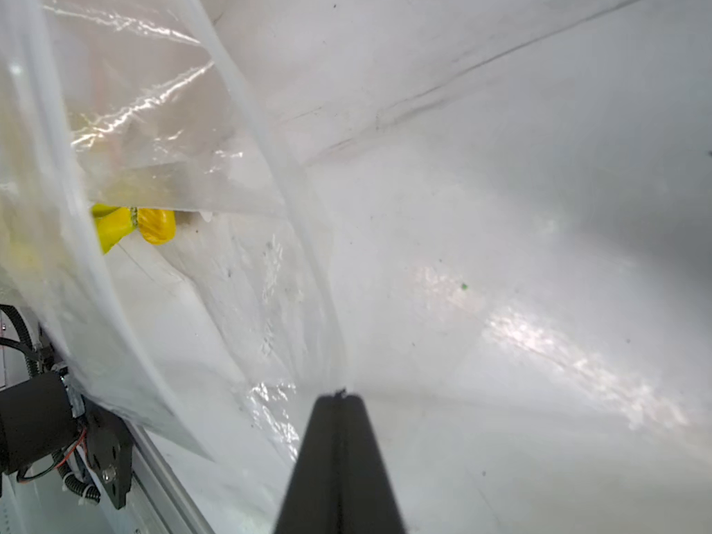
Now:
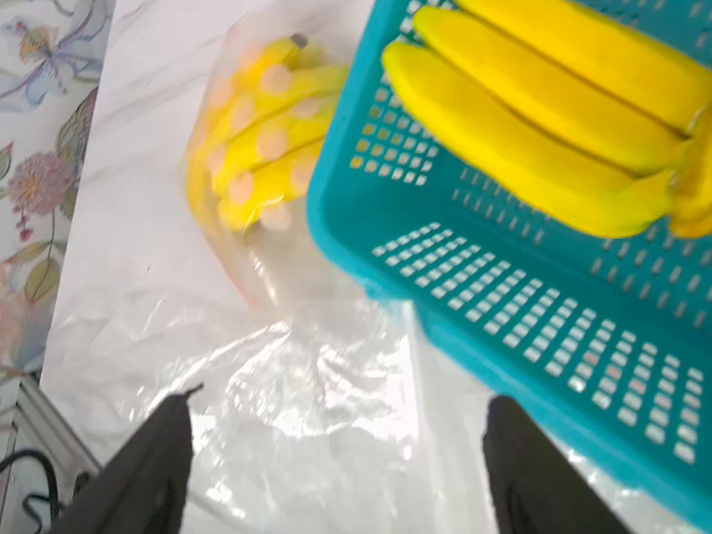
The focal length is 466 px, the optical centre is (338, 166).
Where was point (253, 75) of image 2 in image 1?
out of view
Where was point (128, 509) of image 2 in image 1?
on the gripper
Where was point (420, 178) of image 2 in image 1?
out of view
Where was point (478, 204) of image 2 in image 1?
out of view
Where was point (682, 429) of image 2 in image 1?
out of view
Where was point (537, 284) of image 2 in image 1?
out of view
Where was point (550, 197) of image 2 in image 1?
out of view
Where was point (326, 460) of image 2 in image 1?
[266, 247]
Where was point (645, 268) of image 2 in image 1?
out of view
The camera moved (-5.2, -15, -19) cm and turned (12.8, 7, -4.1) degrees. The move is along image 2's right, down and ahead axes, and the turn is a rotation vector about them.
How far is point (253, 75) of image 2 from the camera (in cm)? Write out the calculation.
Same point in image 1: out of view, so can't triangulate
Estimated depth: about 38.2 cm
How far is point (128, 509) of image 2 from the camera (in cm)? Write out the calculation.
Same point in image 1: it moves with the camera, so can't triangulate
Estimated depth: about 7.0 cm
